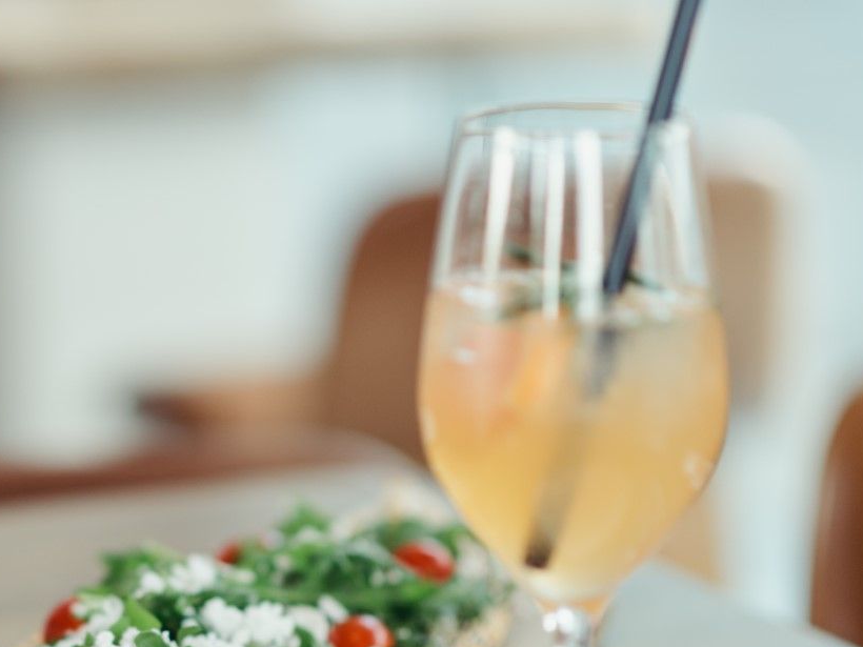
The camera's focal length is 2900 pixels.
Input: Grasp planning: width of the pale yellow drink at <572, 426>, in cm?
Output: 8.5 centimetres
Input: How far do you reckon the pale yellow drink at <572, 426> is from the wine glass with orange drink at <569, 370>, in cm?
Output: 1.5 centimetres
